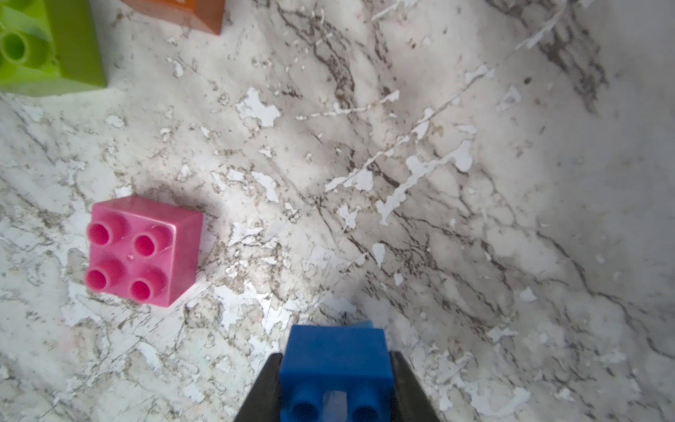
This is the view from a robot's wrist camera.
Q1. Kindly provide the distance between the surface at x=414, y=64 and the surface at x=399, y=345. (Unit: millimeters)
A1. It's about 108 millimetres.

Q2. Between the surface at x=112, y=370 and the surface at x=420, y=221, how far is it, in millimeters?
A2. ~157 millimetres

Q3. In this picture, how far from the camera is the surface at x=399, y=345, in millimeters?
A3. The camera is 127 millimetres from the surface at x=399, y=345.

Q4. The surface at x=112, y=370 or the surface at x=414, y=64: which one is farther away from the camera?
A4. The surface at x=112, y=370 is further away.

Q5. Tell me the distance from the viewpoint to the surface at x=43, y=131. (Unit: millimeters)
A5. It's about 111 millimetres away.

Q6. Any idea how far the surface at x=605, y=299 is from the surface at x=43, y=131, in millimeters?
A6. Just about 242 millimetres.

